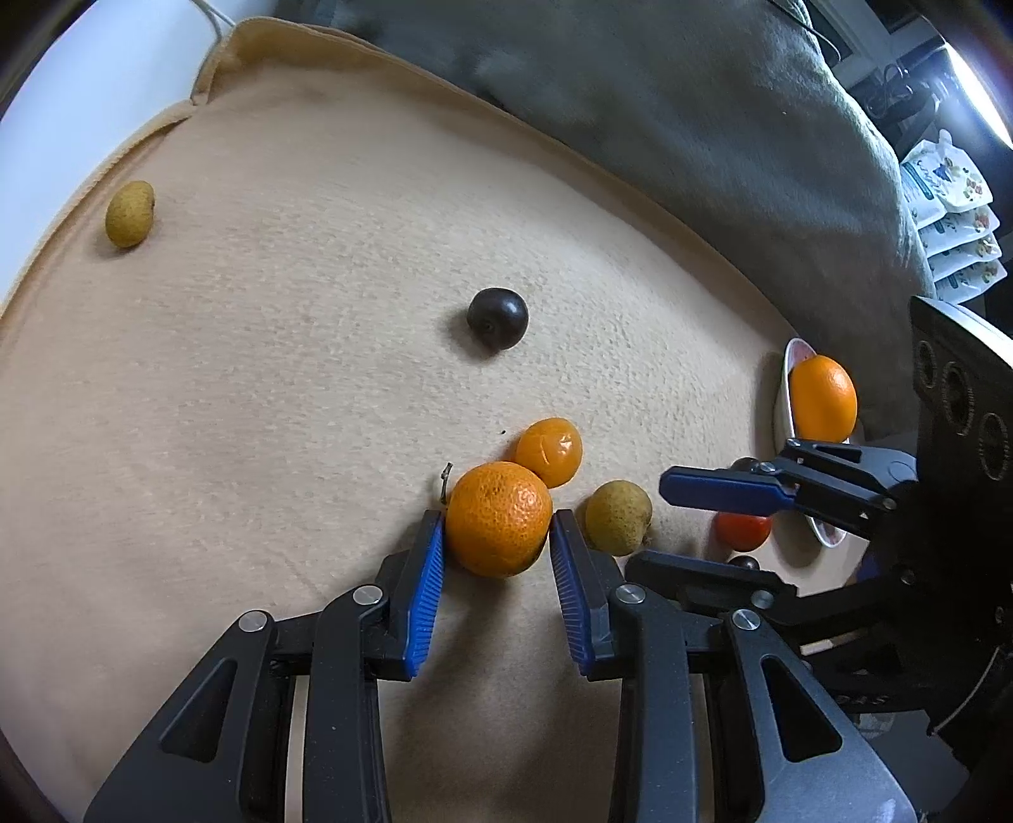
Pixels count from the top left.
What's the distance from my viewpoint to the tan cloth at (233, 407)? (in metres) Depth: 0.105 metres.
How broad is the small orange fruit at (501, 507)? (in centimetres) About 3.0 centimetres, judging by the image.
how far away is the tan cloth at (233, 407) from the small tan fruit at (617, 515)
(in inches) They're about 5.5 inches apart.
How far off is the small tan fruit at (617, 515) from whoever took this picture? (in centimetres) That's 13.6 centimetres.
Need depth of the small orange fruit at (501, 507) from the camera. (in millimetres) I'd say 105 millimetres.
